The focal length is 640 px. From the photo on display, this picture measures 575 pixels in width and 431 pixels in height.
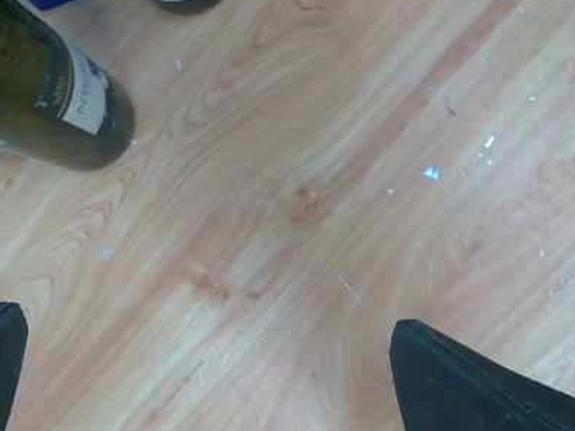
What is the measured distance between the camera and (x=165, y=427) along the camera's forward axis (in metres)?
0.44

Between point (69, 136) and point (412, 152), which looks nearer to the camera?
point (69, 136)

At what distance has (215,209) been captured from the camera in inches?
17.63

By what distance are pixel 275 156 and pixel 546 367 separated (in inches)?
8.77

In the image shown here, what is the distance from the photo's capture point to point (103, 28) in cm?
46.4

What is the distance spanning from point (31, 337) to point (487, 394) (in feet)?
1.38

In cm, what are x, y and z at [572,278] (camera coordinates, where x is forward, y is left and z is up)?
(42.6, -18.0, -4.1)

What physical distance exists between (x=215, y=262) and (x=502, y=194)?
195 mm

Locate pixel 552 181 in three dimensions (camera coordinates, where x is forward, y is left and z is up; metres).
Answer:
(0.431, -0.168, 0.021)

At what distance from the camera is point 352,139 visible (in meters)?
0.44

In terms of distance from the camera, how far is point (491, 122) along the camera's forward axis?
437 millimetres

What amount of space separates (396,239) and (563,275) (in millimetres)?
106

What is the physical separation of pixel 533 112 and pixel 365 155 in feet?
0.36

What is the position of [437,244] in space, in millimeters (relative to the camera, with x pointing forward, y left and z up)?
(434, -97, -20)

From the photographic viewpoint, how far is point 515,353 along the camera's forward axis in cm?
42.6

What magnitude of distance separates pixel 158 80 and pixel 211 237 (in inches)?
4.77

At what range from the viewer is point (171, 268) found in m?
0.45

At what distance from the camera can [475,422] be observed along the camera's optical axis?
10.3 cm

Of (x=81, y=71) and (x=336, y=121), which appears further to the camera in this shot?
(x=336, y=121)

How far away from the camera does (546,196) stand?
16.97 inches
